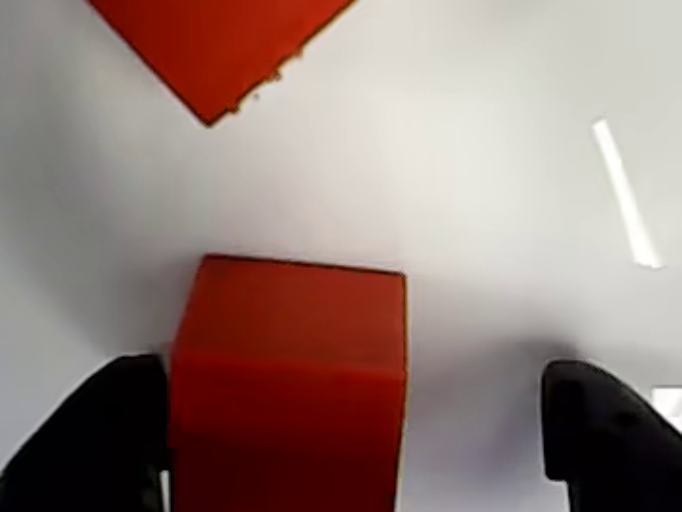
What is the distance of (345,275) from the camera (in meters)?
0.107

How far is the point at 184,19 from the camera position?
2.97 inches

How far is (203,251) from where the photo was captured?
10.8 cm

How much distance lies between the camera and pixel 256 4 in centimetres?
7.5

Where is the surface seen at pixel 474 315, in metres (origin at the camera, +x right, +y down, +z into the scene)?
(0.014, 0.006, 0.109)

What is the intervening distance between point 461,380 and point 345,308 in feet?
0.067

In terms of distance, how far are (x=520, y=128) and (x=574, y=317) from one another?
0.022 meters

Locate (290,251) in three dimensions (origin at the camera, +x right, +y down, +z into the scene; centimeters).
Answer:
(-0.5, 0.0, 10.7)

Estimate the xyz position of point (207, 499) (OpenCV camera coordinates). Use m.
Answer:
(-0.012, 0.023, 0.093)

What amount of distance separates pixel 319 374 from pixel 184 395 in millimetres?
12

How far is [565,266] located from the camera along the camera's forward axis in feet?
0.349

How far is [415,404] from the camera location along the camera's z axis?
0.115 meters

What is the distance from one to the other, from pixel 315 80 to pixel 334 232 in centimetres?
1.6

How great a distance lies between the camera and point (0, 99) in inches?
4.04

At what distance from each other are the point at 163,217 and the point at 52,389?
27mm

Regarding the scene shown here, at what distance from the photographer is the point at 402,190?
0.342 ft

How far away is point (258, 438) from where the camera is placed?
9.1 centimetres

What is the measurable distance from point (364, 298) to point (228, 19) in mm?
36
